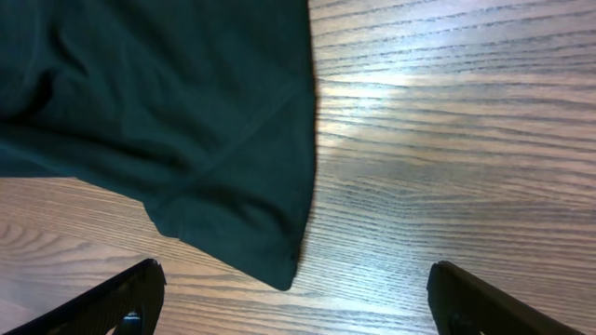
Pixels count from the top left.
In end-effector coordinates, the vertical delta from the gripper's pointing axis to the fabric seen at x=158, y=87 is 1.2 in up.
The horizontal offset in the image from the tool tip to the fabric seen at x=158, y=87 is 4.2 in to the left.
The along-axis distance from the fingertips to the fabric seen at x=158, y=87 works out to 6.4 in.
